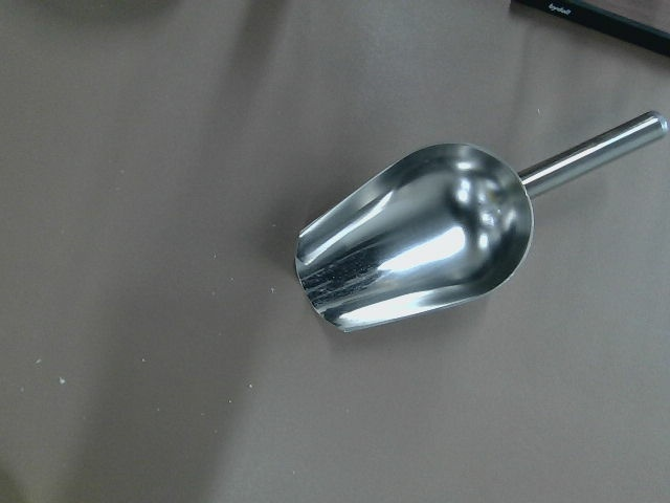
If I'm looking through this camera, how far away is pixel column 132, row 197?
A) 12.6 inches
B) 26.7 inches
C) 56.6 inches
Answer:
A) 12.6 inches
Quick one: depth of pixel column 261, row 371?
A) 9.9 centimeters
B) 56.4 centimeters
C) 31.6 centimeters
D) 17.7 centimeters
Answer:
C) 31.6 centimeters
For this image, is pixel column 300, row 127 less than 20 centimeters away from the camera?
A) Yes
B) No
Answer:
B) No
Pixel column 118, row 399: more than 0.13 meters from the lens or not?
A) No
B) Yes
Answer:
B) Yes
